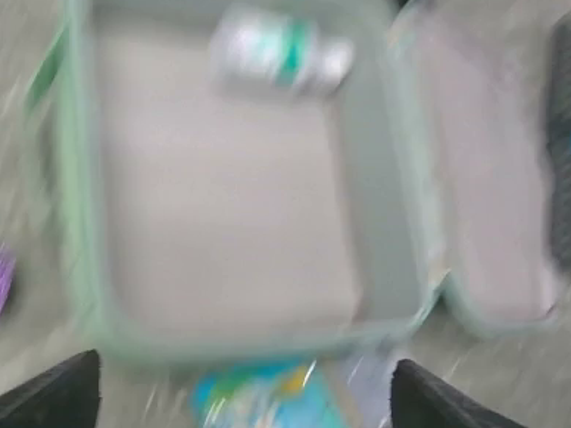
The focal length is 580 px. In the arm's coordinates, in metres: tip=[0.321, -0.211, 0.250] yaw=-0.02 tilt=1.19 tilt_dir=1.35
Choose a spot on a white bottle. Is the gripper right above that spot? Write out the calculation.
White bottle: pixel (261, 46)
Where the gripper would land: (87, 413)
Error right in the image ≈ 0.084 m
Error up in the image ≈ 0.255 m
Image right, in the arm's axes = (cos(yaw), sin(yaw)) = (cos(-0.02), sin(-0.02)) = (1.000, -0.020)
Image up, in the arm's axes = (-sin(yaw), cos(yaw)) = (0.020, 1.000)
Move = error right * image right + error up * image up = 0.084 * (1.000, -0.020) + 0.255 * (0.020, 1.000) = (0.089, 0.253) m
Target = tip + move = (0.321, -0.211) + (0.089, 0.253) = (0.410, 0.042) m
Distance to move = sqrt(0.089^2 + 0.253^2) = 0.268 m
Lined up (within 0.02 m)? 0.268 >= 0.02, so no
